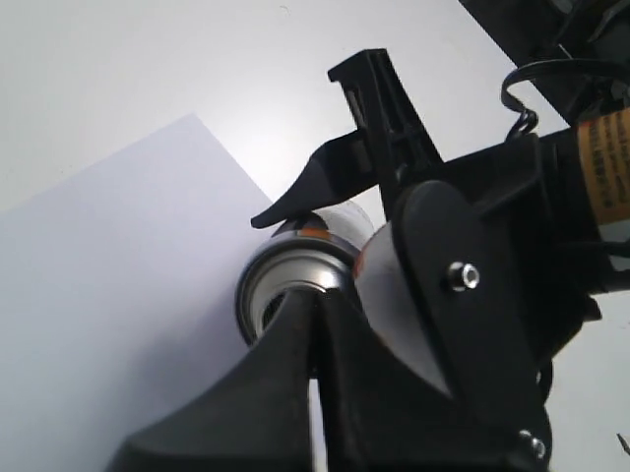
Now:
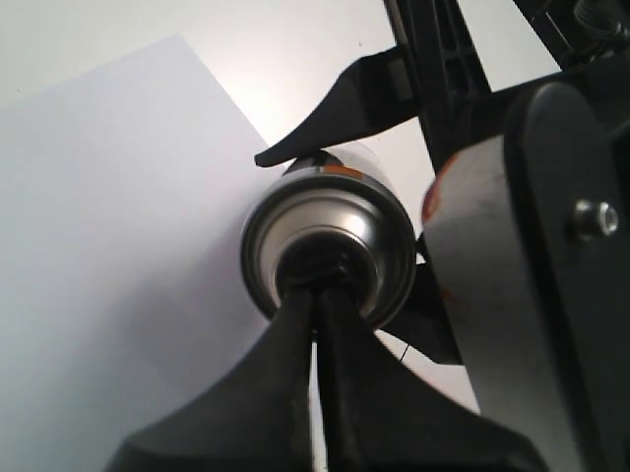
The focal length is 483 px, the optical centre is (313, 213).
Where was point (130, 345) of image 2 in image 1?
[143, 392]
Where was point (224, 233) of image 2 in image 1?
[227, 289]
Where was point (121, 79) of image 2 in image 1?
[139, 160]
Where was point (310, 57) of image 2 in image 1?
[306, 128]
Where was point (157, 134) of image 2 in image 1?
[168, 205]
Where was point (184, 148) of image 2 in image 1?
[192, 216]
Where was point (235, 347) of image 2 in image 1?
hidden
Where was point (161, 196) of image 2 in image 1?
[172, 258]
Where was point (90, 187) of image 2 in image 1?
[111, 254]
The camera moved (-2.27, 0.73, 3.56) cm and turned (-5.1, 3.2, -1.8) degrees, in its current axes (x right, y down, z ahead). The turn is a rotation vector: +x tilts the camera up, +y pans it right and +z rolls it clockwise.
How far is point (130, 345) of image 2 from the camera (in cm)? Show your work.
Match in image 1: (143, 392)
Lens distortion: small
Corrected for the turn = (143, 392) rotated by (5.1, -3.2, 1.8) degrees = (112, 342)
Parallax in x = 112 - 130 = -18 px
Pixels from centre = 112 - 313 = -201 px
Depth = (focal length * move right - pixels from centre * move ahead) / parallax = (483 * (-2.27) - (-201) * 3.56) / (-18) = (-1096.41 - (-715.56)) / (-18) = -380.85 / (-18) = 21.2 cm
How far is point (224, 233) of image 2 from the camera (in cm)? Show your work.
Match in image 1: (227, 289)
Lens distortion: small
Corrected for the turn = (227, 289) rotated by (5.1, -3.2, 1.8) degrees = (198, 243)
Parallax in x = 198 - 224 = -26 px
Pixels from centre = 198 - 313 = -115 px
Depth = (focal length * move right - pixels from centre * move ahead) / parallax = (483 * (-2.27) - (-115) * 3.56) / (-26) = (-1096.41 - (-409.4)) / (-26) = -687.01 / (-26) = 26.4 cm
